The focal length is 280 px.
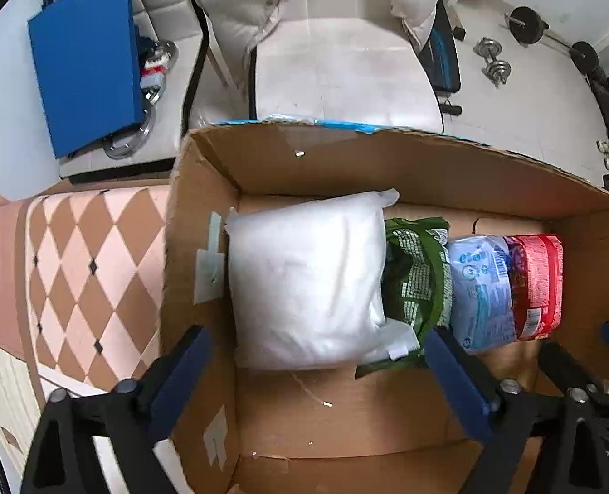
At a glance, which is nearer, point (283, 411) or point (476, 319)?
point (476, 319)

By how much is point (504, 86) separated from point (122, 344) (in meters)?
1.65

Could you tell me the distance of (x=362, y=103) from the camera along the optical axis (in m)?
0.52

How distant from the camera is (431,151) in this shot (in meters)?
0.12

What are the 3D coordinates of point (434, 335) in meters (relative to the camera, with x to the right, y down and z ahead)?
(0.050, 0.034, 0.094)

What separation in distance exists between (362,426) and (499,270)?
0.17 metres

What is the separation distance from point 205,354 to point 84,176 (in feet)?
2.30

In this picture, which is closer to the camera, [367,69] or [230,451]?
[230,451]

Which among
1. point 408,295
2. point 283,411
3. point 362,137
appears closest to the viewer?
point 362,137

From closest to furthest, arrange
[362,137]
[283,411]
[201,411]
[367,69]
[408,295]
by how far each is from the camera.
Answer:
[362,137]
[201,411]
[408,295]
[283,411]
[367,69]

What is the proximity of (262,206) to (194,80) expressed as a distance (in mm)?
554

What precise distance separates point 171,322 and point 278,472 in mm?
175

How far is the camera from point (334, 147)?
0.395 feet

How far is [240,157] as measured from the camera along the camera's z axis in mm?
133

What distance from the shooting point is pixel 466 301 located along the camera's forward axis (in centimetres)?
17.7

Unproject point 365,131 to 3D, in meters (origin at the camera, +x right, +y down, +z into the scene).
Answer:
(0.025, -0.048, 0.106)

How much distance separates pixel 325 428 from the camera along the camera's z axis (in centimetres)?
20.2

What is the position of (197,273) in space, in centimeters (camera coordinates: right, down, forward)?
(-5.6, 1.4, 13.7)

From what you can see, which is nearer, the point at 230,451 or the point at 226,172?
the point at 226,172

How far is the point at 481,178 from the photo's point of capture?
0.450 ft

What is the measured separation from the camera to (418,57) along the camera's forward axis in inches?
22.22

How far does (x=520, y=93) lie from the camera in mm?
955

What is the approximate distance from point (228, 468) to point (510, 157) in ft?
0.92
